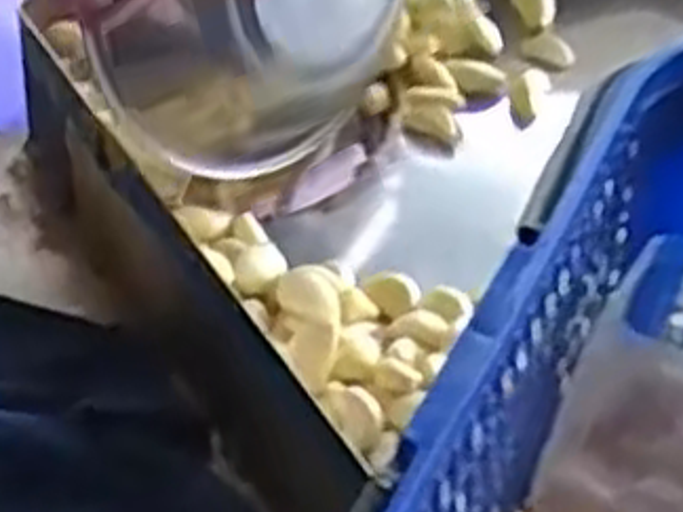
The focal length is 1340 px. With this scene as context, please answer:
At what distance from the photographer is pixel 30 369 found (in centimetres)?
57.8

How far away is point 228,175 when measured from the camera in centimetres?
66.6

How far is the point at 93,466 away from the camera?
529mm

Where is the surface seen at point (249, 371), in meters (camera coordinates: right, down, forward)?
(-0.040, 0.050, 0.580)

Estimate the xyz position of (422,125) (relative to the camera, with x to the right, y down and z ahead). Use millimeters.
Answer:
(39, -67, 712)

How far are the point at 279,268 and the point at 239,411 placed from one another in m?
0.078

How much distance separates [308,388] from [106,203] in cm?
12.1

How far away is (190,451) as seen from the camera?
20.86 inches

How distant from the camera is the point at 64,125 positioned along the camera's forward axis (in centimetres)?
62.2

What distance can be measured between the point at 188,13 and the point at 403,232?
7.09 inches

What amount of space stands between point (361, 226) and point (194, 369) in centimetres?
15.6

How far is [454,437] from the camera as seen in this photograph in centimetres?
36.7

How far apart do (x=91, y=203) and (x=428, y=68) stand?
0.699ft

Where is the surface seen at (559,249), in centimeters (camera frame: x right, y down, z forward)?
(6.3, -0.2, 41.8)

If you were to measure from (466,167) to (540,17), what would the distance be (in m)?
0.111

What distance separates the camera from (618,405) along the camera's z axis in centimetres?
52.6

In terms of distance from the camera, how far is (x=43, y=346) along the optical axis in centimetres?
58.8

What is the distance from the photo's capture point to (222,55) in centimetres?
61.3
